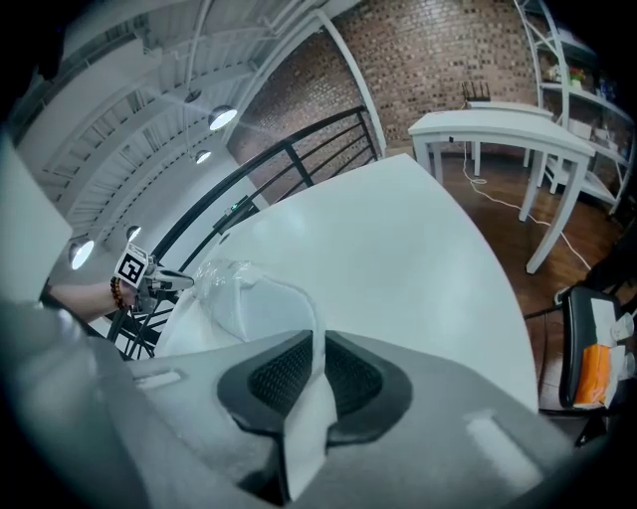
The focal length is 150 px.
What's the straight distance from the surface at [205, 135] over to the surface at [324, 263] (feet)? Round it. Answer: The surface at [205, 135] and the surface at [324, 263] are 20 ft apart.
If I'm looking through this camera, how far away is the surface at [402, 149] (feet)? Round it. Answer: The surface at [402, 149] appears at a camera distance of 5 ft.
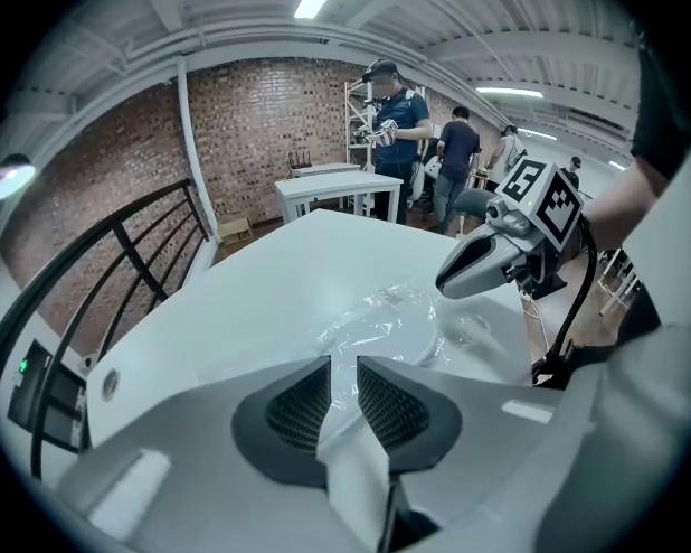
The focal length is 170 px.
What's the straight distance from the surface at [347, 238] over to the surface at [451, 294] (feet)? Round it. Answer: The surface at [347, 238] and the surface at [451, 294] are 1 ft apart.
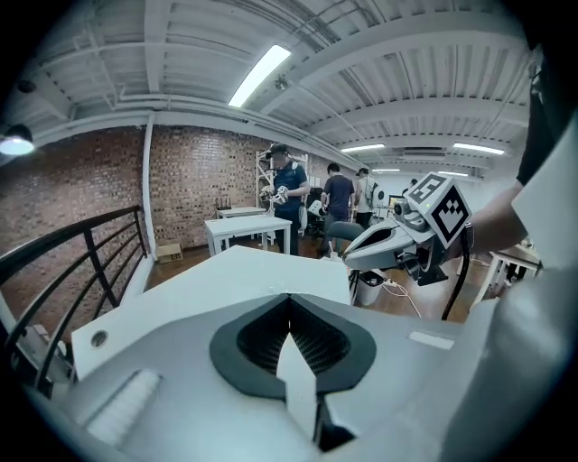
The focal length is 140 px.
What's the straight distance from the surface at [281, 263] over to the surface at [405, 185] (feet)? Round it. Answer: The surface at [281, 263] and the surface at [405, 185] are 20 ft apart.
